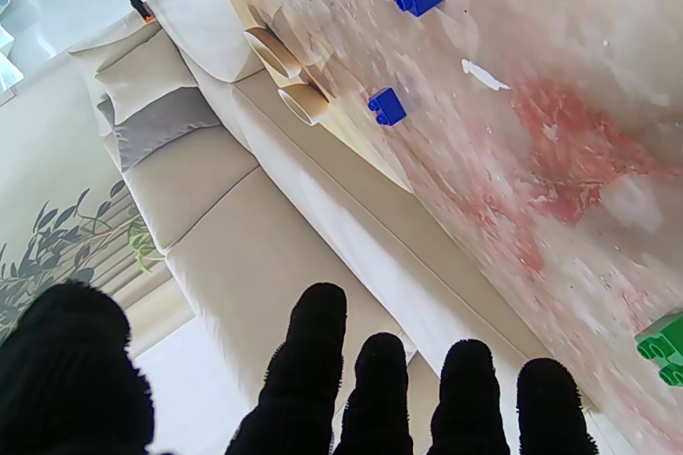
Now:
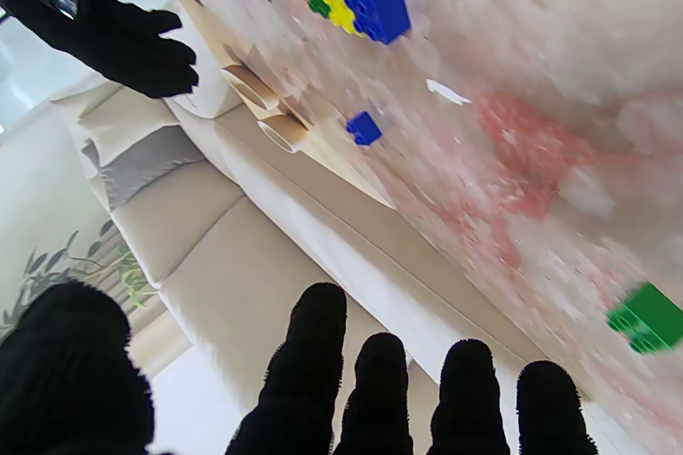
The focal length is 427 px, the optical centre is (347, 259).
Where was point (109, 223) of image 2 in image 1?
[121, 184]
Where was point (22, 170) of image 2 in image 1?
[36, 122]
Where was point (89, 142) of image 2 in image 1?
[105, 98]
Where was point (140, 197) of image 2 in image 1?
[152, 159]
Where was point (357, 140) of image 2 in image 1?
[379, 119]
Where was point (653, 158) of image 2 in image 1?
out of view
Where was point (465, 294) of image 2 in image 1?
[479, 289]
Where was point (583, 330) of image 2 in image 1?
[602, 344]
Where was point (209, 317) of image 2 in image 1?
[214, 289]
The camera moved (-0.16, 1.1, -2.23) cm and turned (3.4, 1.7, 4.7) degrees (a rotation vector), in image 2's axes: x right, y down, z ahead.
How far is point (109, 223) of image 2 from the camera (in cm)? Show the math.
Match in image 1: (121, 184)
Lens distortion: small
Without the rotation = (121, 184) rotated by (-3.4, -1.7, -4.7) degrees = (102, 228)
Disparity in x = 102 - 109 = -7 px, too small to triangulate
Depth by eye ≈ 75.1 cm
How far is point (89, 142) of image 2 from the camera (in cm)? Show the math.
Match in image 1: (105, 98)
Lens distortion: small
Without the rotation = (105, 98) rotated by (-3.4, -1.7, -4.7) degrees = (81, 144)
Disparity in x = 81 - 89 = -8 px, too small to triangulate
Depth by eye ≈ 86.5 cm
